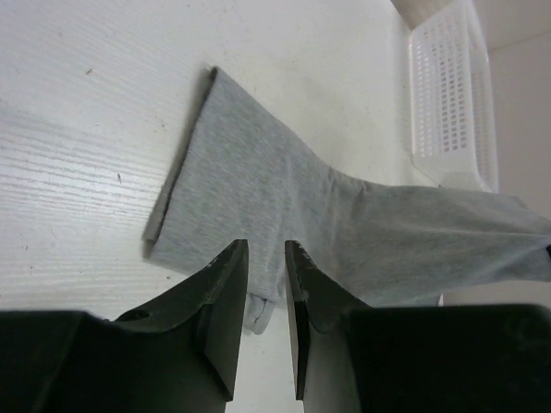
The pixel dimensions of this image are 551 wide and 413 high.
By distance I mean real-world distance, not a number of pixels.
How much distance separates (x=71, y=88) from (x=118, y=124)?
0.104ft

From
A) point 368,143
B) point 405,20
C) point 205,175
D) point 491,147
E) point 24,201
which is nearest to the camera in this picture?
point 24,201

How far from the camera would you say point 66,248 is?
196mm

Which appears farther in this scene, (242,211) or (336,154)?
(336,154)

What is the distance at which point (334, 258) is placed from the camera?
0.367 meters

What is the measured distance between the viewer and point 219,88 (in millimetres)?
291

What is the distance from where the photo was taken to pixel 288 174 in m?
0.354

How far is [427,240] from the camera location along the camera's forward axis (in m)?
0.320

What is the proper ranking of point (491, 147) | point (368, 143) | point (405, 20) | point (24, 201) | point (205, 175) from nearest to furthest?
point (24, 201) → point (205, 175) → point (368, 143) → point (405, 20) → point (491, 147)

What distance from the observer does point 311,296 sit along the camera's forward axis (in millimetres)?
86

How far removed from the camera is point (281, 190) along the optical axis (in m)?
0.344

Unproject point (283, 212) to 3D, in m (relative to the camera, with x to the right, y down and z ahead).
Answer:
(0.008, 0.005, 0.343)

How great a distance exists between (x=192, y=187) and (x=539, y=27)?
817 millimetres

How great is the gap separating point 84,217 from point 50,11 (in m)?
0.116

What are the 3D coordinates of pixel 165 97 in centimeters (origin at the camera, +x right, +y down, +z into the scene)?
(-7.7, -7.7, 25.3)

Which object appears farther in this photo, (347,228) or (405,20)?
(405,20)

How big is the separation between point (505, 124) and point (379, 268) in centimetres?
62.0

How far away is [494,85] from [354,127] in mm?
513

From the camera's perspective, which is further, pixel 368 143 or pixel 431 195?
pixel 368 143

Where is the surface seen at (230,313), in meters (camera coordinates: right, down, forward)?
(-0.014, 0.034, 0.115)

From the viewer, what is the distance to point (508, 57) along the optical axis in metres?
0.770

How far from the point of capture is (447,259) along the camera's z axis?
0.301 meters

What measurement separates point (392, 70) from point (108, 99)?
0.507 metres
